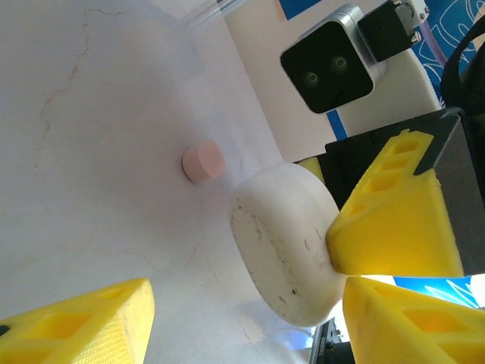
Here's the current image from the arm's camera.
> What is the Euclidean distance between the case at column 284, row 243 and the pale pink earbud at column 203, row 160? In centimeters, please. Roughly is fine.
Straight line: 22 cm.
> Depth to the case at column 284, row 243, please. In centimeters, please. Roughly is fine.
Depth: 9 cm.
